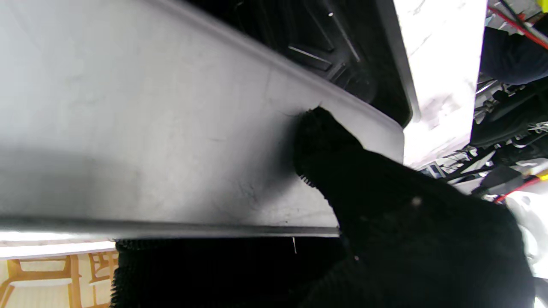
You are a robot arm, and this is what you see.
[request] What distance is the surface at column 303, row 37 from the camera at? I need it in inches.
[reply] 7.4 in from the camera.
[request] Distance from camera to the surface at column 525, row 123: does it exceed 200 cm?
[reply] No.
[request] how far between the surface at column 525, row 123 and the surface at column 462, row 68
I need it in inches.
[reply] 60.6 in
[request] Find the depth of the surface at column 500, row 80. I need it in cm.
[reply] 83.8 cm or so.
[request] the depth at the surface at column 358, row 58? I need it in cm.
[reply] 22.4 cm from the camera.
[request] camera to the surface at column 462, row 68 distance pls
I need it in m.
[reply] I'd say 0.298 m.
